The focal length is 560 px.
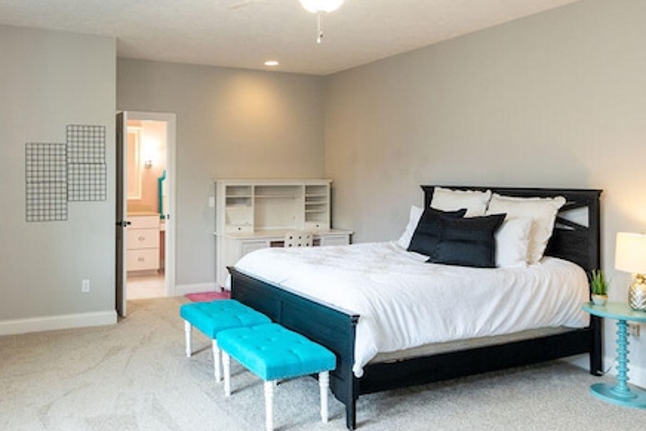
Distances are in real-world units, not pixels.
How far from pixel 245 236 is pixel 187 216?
72 cm

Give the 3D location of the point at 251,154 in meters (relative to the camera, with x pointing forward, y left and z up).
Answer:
(6.80, 0.89, 0.75)

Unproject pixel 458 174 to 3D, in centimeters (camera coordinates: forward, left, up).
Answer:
(536, -125, 39)

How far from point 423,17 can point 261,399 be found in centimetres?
317

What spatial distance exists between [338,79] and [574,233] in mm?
3549

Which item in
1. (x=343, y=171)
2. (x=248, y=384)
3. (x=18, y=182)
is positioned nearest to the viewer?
(x=248, y=384)

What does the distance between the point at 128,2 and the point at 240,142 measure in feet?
9.40

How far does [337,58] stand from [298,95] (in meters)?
1.06

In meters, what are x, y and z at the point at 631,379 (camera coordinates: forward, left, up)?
(4.13, -2.09, -1.11)

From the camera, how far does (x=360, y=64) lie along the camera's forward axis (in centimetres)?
646

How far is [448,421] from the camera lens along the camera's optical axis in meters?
3.31

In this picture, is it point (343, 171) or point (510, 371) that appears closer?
point (510, 371)

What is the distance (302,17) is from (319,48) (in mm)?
1112

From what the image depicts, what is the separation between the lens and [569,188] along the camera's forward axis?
444 cm

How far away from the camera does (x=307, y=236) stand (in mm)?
6626

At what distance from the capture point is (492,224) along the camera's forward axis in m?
4.23

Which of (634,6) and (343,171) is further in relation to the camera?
(343,171)

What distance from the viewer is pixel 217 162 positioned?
6559 mm

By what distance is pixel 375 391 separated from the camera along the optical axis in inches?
128

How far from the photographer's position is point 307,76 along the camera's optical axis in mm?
7094

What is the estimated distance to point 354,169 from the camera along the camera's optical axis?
6.75 metres

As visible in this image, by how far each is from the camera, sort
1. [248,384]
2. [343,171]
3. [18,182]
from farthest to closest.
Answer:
[343,171]
[18,182]
[248,384]

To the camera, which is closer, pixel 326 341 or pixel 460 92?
pixel 326 341
